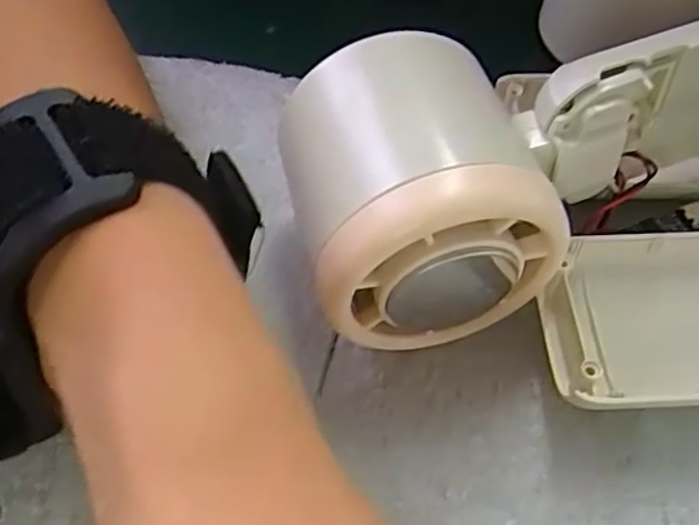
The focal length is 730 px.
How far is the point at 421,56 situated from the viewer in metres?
0.17

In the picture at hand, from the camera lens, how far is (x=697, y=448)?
0.17m

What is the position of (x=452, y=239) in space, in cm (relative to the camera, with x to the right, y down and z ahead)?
(2.1, -0.5, 14.7)

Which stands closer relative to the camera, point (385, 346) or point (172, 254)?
point (172, 254)

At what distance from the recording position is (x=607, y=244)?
0.18 meters

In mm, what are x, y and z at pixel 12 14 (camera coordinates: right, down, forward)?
(-84, -62, 183)

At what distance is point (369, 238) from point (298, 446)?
0.172 ft

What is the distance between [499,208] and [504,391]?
58 millimetres

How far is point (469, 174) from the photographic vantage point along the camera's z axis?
141 millimetres

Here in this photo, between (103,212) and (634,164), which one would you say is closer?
(103,212)

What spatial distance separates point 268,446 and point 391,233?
5.5cm

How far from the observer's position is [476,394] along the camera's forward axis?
18.1 cm

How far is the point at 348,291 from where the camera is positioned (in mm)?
154

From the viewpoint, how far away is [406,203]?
14.3 cm

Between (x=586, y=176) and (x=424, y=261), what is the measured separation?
54 mm

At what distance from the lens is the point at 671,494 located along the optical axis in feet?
0.55

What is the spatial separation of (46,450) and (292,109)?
100mm

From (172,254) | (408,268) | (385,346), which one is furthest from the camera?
(385,346)

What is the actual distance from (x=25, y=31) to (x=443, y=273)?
120 mm

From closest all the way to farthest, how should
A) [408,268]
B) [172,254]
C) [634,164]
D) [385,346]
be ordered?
1. [172,254]
2. [408,268]
3. [385,346]
4. [634,164]

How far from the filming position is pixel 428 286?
185 mm

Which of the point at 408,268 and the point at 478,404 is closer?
the point at 408,268

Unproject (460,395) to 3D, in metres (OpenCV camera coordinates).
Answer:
(0.027, 0.033, 0.181)
